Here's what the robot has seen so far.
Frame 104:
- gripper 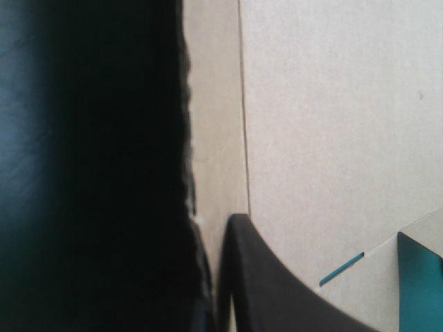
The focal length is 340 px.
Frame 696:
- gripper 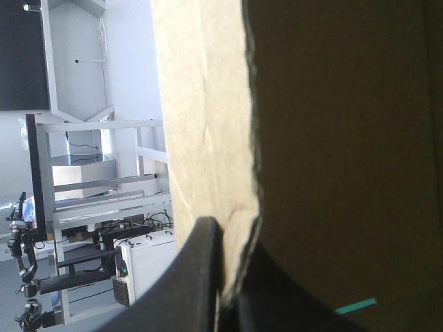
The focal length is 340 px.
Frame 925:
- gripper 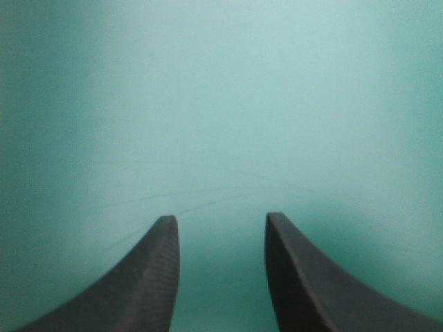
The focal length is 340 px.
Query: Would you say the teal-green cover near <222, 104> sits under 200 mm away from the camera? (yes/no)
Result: No
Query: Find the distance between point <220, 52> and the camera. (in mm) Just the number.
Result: 325
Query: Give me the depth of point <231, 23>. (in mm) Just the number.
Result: 343
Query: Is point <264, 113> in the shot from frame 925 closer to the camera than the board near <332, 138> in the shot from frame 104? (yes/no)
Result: No
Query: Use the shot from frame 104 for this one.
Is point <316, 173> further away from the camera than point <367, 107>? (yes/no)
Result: No
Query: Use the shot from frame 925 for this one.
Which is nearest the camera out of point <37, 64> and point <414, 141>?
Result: point <37, 64>
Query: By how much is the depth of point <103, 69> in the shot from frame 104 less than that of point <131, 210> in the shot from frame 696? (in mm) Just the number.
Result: 3335
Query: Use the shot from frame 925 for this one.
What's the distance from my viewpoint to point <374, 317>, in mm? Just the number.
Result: 61
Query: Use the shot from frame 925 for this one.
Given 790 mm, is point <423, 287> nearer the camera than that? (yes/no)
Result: Yes
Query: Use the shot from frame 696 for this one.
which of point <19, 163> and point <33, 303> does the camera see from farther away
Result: point <19, 163>
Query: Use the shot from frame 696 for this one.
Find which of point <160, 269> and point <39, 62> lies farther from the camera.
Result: point <39, 62>
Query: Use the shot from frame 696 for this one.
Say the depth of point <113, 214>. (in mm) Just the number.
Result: 3360
